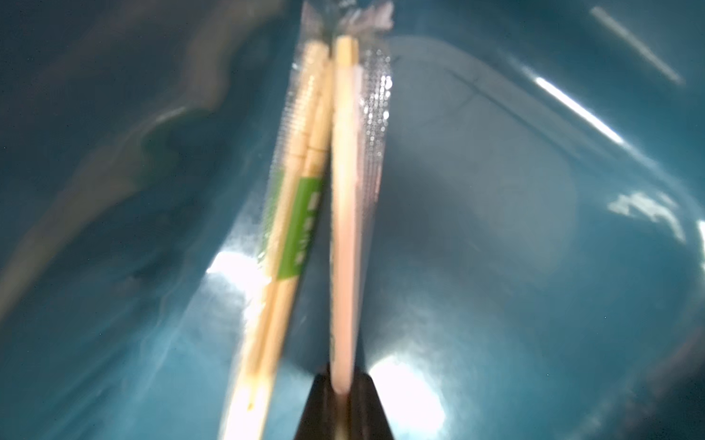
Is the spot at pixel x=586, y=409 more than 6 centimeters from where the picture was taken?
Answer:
yes
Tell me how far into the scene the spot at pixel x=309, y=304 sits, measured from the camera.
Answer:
9.3 centimeters
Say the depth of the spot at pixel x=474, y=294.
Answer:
9.7 centimeters
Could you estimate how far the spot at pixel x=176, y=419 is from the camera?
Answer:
10.6 centimeters
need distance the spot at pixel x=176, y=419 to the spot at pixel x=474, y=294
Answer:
10.6 centimeters
